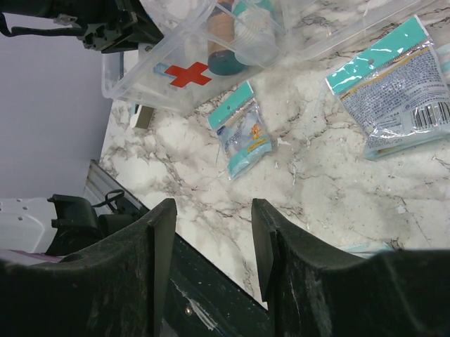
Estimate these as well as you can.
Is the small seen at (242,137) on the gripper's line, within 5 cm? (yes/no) no
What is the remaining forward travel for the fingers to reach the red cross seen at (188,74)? The red cross seen at (188,74) lies ahead of the gripper tips, along the gripper axis, by 21.3 cm.
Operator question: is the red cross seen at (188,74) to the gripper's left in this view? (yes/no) yes
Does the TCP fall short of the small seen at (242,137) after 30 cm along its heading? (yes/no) no
